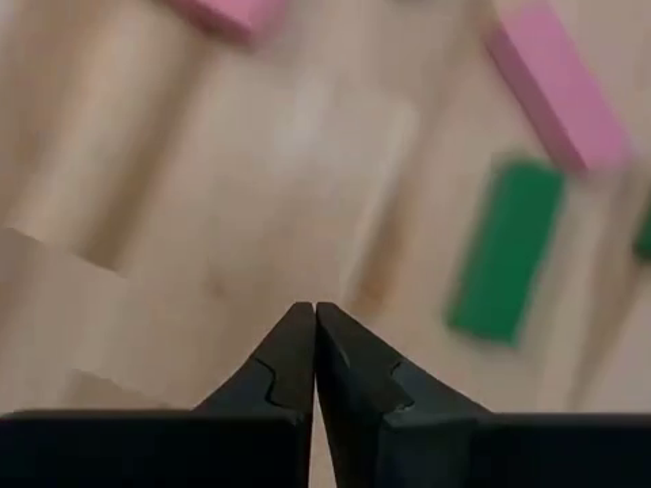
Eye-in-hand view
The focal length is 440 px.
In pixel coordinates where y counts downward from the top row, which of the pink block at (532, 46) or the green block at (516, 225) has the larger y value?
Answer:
the green block
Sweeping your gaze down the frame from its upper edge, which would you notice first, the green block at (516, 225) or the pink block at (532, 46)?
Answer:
the pink block
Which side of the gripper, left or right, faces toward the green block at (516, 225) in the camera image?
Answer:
right
